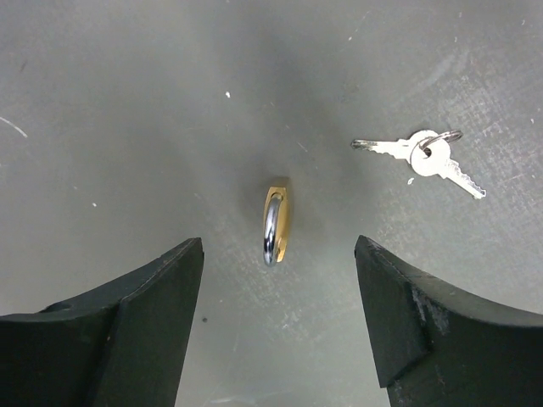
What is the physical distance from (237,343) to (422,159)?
0.155 m

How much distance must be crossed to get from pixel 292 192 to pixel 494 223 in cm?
10.8

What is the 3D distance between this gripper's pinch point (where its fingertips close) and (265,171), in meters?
0.050

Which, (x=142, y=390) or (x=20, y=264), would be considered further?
(x=20, y=264)

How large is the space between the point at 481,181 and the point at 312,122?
93 mm

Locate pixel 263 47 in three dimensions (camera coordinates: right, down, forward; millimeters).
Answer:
(-6, -80, 168)

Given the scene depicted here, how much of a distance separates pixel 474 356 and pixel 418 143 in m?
0.129

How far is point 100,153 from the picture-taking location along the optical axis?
0.627ft

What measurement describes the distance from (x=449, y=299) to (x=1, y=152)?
0.246m

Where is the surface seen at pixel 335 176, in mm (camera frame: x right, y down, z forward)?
(32, -15, 178)

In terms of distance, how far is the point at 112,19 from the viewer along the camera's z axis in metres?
0.173

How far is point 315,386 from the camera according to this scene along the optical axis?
0.210m

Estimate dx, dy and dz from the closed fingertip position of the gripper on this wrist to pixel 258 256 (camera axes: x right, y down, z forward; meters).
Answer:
(-0.011, 0.011, 0.044)

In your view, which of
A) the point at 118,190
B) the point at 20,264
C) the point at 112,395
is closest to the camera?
the point at 112,395

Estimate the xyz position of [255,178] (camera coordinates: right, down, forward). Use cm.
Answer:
(-1.1, -1.4, 18.4)

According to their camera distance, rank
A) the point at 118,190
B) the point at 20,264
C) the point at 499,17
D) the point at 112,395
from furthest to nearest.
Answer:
1. the point at 20,264
2. the point at 118,190
3. the point at 499,17
4. the point at 112,395

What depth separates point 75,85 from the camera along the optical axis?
0.184 m

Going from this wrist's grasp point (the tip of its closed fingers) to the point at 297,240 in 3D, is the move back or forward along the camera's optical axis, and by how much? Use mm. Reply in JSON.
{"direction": "forward", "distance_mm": 40}

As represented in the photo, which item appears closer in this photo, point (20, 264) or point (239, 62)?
point (239, 62)

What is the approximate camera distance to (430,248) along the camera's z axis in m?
0.181

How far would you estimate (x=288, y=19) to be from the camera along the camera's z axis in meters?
0.163

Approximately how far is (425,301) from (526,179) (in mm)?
132

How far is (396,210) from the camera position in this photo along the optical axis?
7.02 inches

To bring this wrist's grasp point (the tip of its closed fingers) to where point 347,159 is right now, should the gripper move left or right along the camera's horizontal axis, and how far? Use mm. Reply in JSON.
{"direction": "right", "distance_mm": 37}

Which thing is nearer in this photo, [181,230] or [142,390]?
[142,390]

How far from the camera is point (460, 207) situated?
0.571 feet

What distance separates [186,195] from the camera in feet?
0.626
